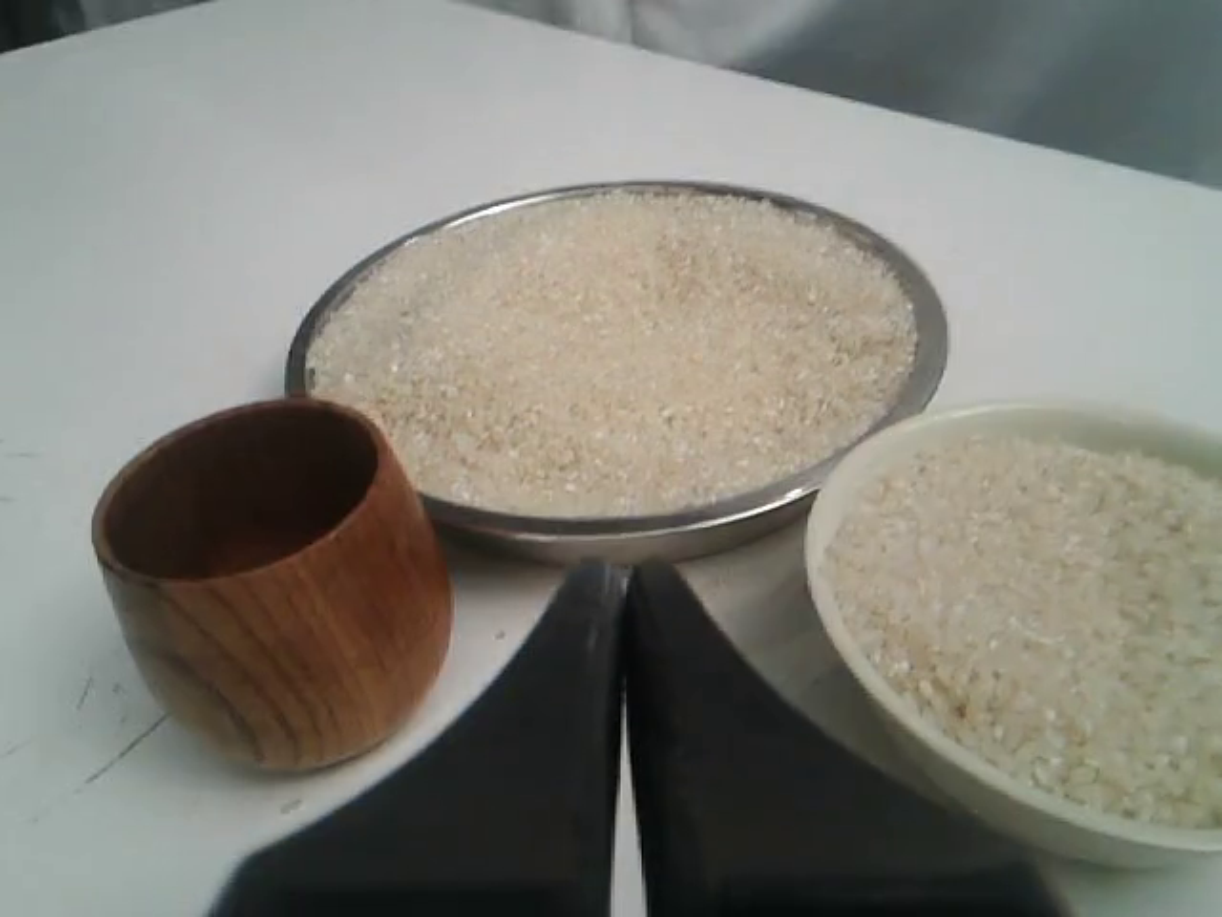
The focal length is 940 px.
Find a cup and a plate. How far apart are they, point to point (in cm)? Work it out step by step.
Cup: at (268, 572), depth ≈ 19.4 cm
Plate: at (915, 394), depth ≈ 29.8 cm
Gap across the image ≈ 17.1 cm
Depth gap = 29.8 − 19.4 = 10.4 cm
Total distance = √(gap across the image² + depth gap²) = √(17.1² + 10.4²) = 20.0 cm
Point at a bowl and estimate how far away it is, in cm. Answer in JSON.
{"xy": [898, 730], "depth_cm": 19.7}
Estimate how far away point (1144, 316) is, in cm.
38.0
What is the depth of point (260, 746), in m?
0.22
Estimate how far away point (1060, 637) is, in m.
0.21
